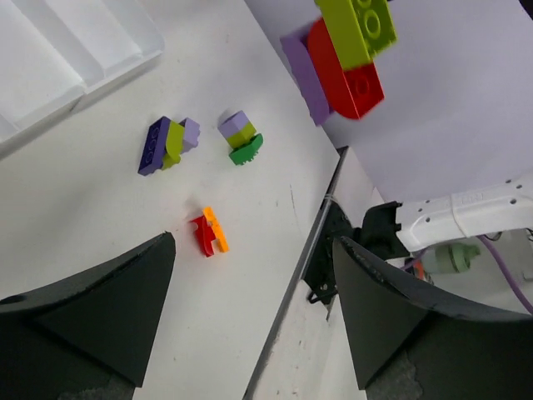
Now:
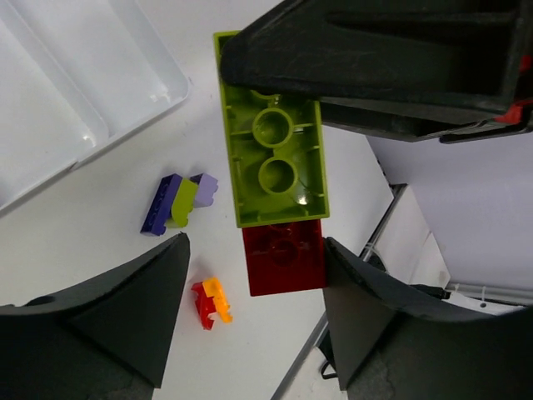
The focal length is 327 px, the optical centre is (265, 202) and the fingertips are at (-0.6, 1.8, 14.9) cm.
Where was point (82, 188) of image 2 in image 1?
[81, 130]
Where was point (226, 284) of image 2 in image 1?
[220, 217]
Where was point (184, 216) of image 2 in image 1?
[177, 153]
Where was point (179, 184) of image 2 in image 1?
[169, 125]
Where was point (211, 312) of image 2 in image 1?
[212, 239]
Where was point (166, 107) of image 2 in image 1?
[146, 59]
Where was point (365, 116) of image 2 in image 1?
out of view
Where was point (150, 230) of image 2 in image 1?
[149, 165]
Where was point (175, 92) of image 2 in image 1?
[150, 50]
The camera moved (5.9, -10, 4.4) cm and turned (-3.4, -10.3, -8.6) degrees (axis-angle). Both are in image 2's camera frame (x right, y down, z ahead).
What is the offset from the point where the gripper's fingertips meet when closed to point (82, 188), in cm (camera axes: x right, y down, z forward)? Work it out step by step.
Same point in image 1: (81, 130)
Lens distortion: small
Without the rotation = (81, 130) rotated by (3.4, 10.3, 8.6) degrees = (163, 95)
Disparity in y = 95 - 188 = -93 px
Pixels from centre = 95 - 202 = -107 px
Depth = (focal length × move down - pixels from centre × move ahead) / disparity = (327 × (-10) - (-107) × 4.4) / (-93) = (-3270 - (-470.8)) / (-93) = -2799.2 / (-93) = 30.1 cm
Right of the camera ≈ -17.0 cm
Down from the camera ≈ -1.2 cm
Offset = (right, down, depth) - fingertips = (-17.0, -1.2, 30.1) - (-0.6, 1.8, 14.9) = (-16.4, -3.0, 15.2) cm
Between the fingers? no
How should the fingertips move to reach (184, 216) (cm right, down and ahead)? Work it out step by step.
Same point in image 1: (177, 153)
Lens distortion: small
Without the rotation = (177, 153) rotated by (3.4, 10.3, 8.6) degrees = (246, 127)
Disparity in y = 127 - 216 = -89 px
Pixels from centre = 127 - 202 = -75 px
Depth = (focal length × move down - pixels from centre × move ahead) / disparity = (327 × (-10) - (-75) × 4.4) / (-89) = (-3270 - (-330)) / (-89) = -2940 / (-89) = 33.0 cm
Right of the camera = (x - centre x) × depth / focal length = (184 - 265) × 33.0 / 327 = -8.2 cm
Down from the camera = (y - centre y) × depth / focal length = (216 - 202) × 33.0 / 327 = 1.4 cm
Offset = (right, down, depth) - fingertips = (-8.2, 1.4, 33.0) - (-0.6, 1.8, 14.9) = (-7.6, -0.4, 18.1) cm
Between the fingers? no
